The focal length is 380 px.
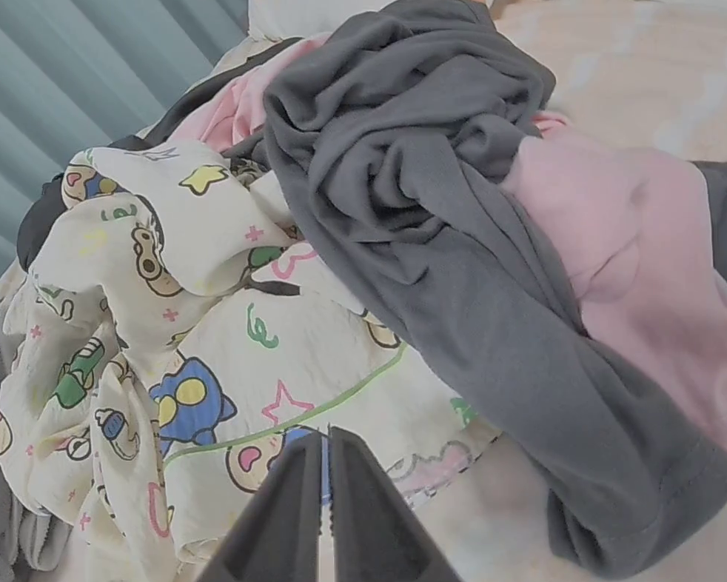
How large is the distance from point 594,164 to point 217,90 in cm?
29.6

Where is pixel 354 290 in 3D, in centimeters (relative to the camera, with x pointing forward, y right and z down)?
(13.9, -0.3, 0.0)

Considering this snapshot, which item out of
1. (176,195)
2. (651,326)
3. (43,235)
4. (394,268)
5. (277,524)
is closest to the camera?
(277,524)

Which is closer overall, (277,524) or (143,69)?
(277,524)

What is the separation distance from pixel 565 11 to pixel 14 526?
0.508m

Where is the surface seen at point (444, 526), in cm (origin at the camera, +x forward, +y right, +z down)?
(11.6, 2.8, 7.7)

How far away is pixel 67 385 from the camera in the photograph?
0.174 meters

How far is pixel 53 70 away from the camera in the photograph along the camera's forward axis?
2.587 ft

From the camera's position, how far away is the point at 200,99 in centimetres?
28.4

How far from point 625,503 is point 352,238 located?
115mm

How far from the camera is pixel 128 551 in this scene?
130mm

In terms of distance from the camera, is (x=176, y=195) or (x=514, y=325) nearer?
(x=514, y=325)

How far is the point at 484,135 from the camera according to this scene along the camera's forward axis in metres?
0.110

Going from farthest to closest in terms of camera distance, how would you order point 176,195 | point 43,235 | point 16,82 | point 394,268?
point 16,82 > point 43,235 > point 176,195 > point 394,268

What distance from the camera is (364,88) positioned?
129 mm

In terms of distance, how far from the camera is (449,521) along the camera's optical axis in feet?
0.382

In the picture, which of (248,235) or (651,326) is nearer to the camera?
(651,326)

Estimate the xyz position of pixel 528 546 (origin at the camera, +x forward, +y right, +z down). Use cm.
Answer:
(10.3, 5.1, 7.7)

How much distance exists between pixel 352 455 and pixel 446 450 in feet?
0.179

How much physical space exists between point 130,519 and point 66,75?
1273 mm

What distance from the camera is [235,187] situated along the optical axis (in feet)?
0.496

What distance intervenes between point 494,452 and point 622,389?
4.9 cm

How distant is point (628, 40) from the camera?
18.7 cm
